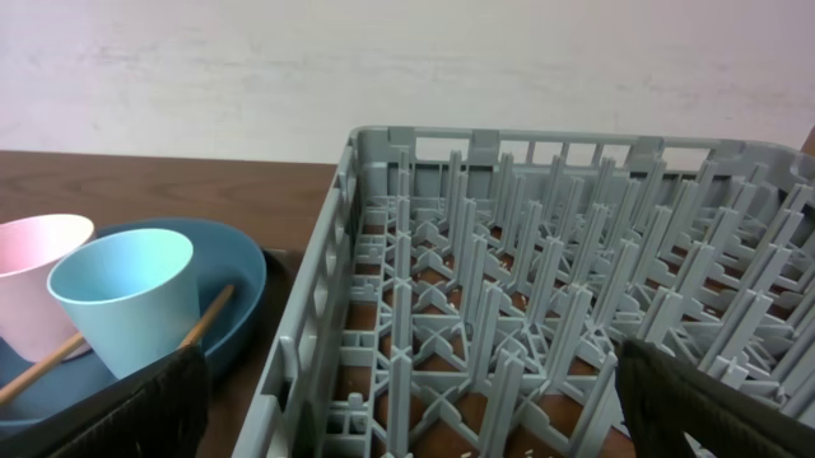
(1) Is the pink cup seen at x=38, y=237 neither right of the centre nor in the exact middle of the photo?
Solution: yes
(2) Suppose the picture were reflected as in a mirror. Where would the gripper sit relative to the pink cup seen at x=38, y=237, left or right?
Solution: left
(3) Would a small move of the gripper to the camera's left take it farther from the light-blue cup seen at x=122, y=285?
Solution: no
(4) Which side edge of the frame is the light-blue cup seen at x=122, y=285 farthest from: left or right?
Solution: right
